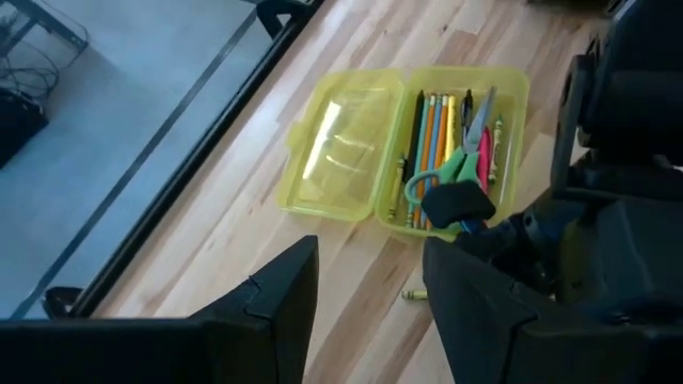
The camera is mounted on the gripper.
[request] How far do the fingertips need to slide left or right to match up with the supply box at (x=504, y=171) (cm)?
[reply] 17.0 centimeters to the right
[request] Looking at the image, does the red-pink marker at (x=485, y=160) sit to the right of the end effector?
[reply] yes
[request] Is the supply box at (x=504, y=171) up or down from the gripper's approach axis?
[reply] down
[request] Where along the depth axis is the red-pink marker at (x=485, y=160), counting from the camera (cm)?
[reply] approx. 39.1 centimeters
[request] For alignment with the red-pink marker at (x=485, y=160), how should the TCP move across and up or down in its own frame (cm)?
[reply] 14.9 centimeters to the right; 4.1 centimeters down
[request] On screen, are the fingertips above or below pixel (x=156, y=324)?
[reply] above
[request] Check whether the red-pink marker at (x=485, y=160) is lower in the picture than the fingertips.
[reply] no
